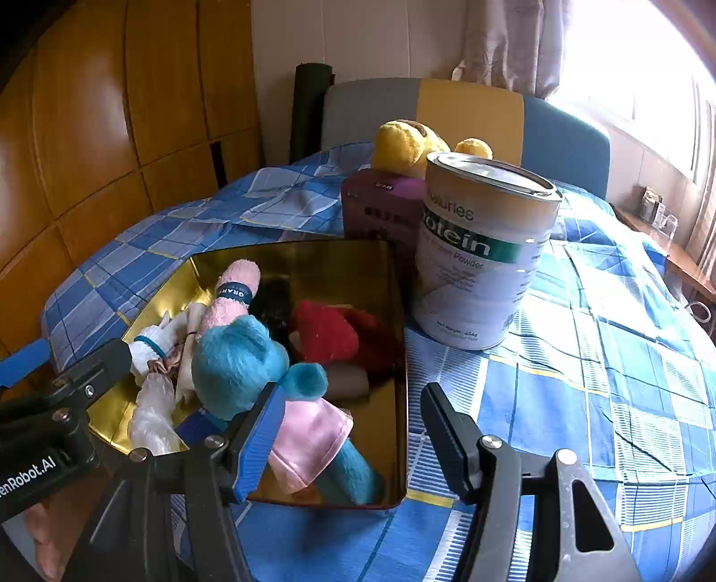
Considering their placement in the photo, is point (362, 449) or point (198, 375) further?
point (362, 449)

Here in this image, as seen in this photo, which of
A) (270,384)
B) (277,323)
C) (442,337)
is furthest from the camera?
(442,337)

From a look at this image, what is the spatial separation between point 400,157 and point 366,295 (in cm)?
16.2

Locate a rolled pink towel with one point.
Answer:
(233, 290)

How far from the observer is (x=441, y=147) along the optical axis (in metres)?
0.30

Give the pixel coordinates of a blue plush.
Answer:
[237, 367]

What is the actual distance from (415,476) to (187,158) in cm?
127.0

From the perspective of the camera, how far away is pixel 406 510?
5.44 inches

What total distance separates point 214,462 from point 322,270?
298 mm

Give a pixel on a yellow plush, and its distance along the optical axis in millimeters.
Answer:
(407, 143), 256 millimeters

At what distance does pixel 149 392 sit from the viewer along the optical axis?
16.3 cm

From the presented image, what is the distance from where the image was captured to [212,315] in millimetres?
219

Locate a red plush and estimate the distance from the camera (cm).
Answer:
(327, 331), 20.5 cm

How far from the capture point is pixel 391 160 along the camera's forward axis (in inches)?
10.92

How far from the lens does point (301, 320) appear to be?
0.21 meters

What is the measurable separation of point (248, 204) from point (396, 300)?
539mm

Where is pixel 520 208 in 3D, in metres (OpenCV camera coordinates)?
(0.116, -0.061, 0.167)

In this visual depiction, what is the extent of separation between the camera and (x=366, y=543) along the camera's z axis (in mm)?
122

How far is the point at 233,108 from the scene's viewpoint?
41.07 inches

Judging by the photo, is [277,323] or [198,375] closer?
[198,375]

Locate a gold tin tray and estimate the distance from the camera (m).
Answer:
[398,313], 0.224 m

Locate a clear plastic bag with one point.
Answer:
(151,417)

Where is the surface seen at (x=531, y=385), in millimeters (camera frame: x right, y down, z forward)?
(169, 88, 218)
